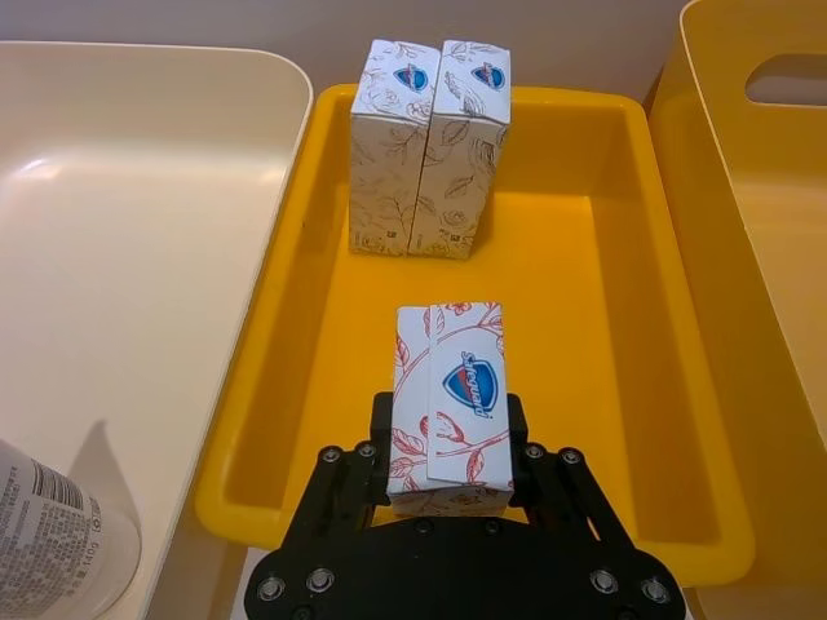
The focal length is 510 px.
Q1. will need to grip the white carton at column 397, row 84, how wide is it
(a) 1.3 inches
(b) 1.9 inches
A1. a

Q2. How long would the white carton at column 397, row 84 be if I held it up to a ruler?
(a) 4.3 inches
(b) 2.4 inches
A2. a

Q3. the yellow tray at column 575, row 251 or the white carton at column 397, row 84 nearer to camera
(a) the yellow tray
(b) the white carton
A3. b

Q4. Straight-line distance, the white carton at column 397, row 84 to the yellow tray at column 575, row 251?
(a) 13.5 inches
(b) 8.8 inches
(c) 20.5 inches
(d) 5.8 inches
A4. d

